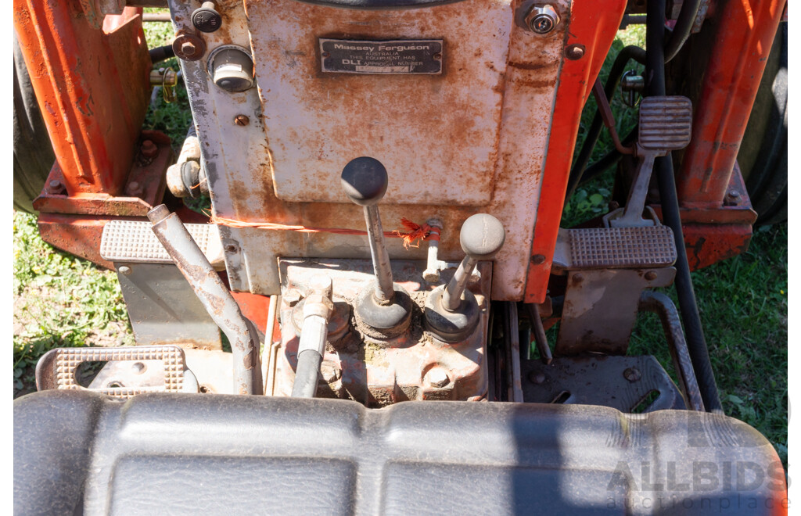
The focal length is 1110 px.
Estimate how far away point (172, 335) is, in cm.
146.6
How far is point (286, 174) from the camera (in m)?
1.095
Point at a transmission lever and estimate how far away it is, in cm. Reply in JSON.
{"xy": [385, 293], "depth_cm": 110.1}
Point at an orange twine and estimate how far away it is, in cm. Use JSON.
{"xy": [407, 223], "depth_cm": 114.2}
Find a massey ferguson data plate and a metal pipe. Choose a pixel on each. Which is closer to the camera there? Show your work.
Massey ferguson data plate: pixel (382, 56), depth ~ 99.3 cm
Metal pipe: pixel (211, 299), depth ~ 111.3 cm
Comparison: 99.3 < 111.3
Closer: massey ferguson data plate
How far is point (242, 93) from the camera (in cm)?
104.3
